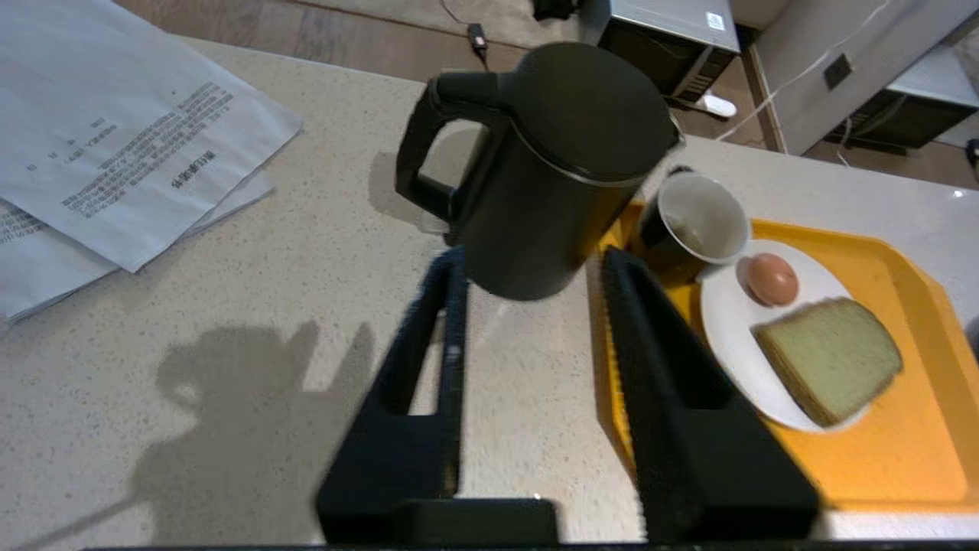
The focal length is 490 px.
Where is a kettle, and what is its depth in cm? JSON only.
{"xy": [579, 135], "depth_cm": 31.1}
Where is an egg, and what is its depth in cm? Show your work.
Position in the image: (773, 280)
Opposite edges: (746, 279), (797, 279)
Size in the image = 797 - 746 = 51 px
Physical size ≈ 4.8 cm
Depth = focal length × physical size / size in the image = 490 × 4.8 / 51 = 46.1 cm
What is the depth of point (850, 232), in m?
0.608
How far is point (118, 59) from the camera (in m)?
0.466
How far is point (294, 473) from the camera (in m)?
0.360
